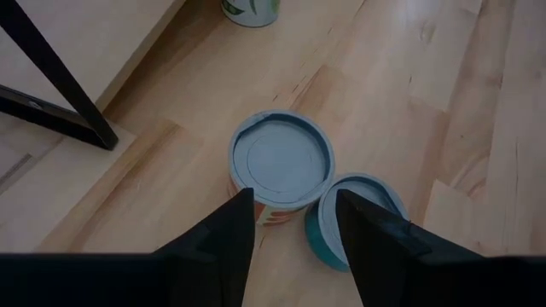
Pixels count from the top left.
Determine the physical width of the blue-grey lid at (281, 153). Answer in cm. 6.3 centimetres
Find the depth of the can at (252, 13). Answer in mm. 274 millimetres, roughly.
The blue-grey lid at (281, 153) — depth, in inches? The depth is 6.9 inches.
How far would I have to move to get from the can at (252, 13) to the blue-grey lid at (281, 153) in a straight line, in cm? I'd say 17.3 centimetres.
